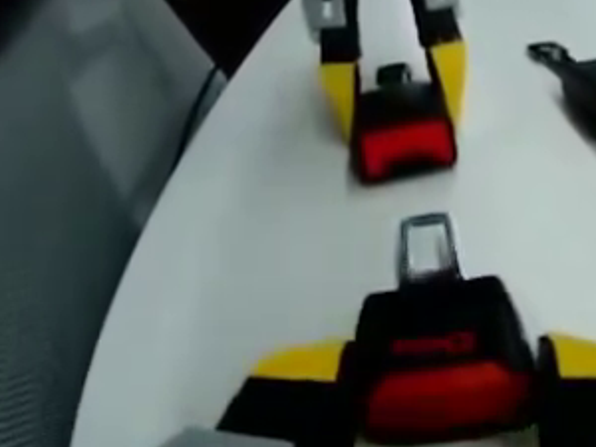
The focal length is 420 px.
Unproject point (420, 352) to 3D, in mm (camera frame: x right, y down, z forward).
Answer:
(30, 35, 105)

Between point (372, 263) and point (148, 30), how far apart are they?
1.098 feet

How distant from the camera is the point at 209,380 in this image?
0.155 m

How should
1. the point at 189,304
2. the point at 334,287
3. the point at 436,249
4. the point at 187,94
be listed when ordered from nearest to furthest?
the point at 436,249, the point at 334,287, the point at 189,304, the point at 187,94

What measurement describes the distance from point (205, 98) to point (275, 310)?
0.294 m

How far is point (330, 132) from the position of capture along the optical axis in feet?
0.875

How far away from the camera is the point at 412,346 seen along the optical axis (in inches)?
4.24

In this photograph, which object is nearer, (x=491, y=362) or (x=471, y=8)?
(x=491, y=362)

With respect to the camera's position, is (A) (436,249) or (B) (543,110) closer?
(A) (436,249)

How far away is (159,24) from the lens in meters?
0.382

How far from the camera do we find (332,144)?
0.833ft

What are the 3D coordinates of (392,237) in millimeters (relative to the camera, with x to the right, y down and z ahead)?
(40, 6, 177)

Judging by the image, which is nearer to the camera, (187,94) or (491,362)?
(491,362)

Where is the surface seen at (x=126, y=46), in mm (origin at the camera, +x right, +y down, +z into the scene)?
(-168, -147, 339)

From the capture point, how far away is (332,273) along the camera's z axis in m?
0.174

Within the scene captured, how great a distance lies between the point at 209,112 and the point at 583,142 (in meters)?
0.305

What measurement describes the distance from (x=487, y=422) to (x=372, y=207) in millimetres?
120

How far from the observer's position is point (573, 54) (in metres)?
0.247

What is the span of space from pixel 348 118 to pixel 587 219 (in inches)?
5.52

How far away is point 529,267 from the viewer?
13.7 centimetres

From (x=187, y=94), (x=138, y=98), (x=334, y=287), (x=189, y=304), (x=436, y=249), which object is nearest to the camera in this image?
(x=436, y=249)

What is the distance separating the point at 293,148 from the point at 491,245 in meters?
0.150

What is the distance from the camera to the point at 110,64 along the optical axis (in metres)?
0.319
